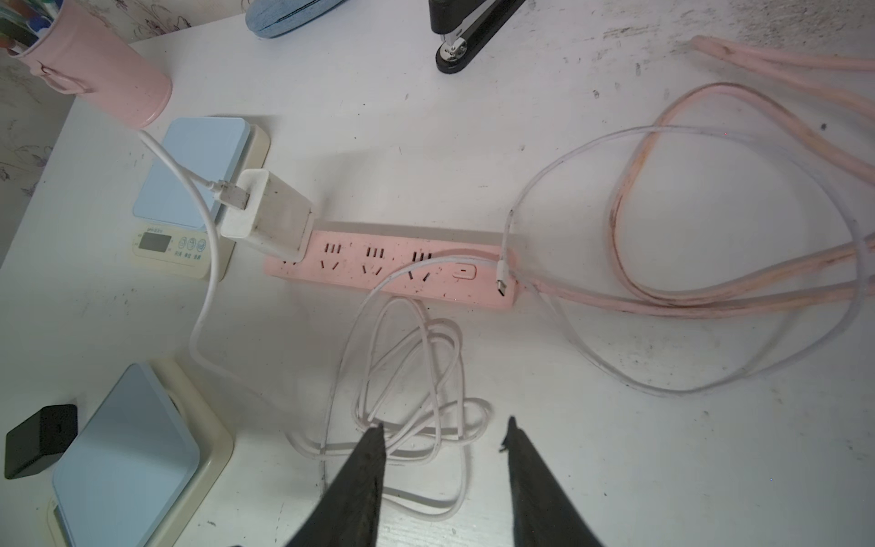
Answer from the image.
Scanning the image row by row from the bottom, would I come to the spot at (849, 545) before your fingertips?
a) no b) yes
b
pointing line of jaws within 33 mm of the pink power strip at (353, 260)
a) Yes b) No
b
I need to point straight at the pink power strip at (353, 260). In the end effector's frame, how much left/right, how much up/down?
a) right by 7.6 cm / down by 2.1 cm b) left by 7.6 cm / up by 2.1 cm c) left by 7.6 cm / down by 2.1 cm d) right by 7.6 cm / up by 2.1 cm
c
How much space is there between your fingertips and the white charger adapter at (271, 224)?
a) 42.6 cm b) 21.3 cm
b
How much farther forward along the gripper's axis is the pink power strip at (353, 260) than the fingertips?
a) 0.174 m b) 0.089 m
a
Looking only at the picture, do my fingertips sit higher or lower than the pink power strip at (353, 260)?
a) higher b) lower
b
